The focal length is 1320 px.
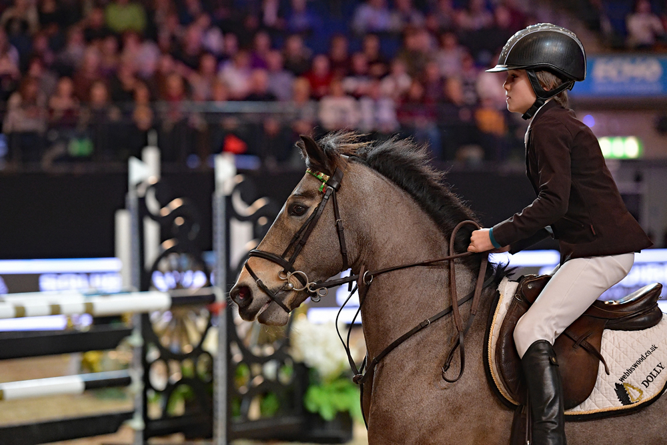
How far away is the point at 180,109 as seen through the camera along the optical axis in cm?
1525

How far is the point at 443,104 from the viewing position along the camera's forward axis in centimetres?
1786

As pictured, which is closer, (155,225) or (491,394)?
(491,394)

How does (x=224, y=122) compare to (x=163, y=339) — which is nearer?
(x=163, y=339)

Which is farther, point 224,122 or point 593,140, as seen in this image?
point 224,122

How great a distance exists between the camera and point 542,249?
15094mm

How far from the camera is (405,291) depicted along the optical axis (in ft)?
15.6

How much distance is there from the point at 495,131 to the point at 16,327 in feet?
21.4

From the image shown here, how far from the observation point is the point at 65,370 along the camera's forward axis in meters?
13.1

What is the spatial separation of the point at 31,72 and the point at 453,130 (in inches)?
206

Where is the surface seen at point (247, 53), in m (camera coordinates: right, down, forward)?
(-1.24, -2.43, 18.95)

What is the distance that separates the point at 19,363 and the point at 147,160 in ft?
11.5

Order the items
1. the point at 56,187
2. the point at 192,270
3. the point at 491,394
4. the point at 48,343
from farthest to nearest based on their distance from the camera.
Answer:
the point at 56,187 > the point at 192,270 > the point at 48,343 > the point at 491,394

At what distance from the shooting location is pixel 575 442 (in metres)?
4.41

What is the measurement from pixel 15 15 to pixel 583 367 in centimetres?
1467

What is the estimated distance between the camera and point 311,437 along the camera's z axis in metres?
9.76

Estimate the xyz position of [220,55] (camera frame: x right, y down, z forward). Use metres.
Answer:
(-1.69, -2.49, 19.67)

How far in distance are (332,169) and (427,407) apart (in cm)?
92

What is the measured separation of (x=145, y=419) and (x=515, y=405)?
4.57m

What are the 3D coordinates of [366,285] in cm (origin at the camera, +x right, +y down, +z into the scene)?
(12, 23, 476)

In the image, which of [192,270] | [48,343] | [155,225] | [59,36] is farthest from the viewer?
[59,36]

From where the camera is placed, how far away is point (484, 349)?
4543 millimetres

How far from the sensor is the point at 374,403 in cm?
457
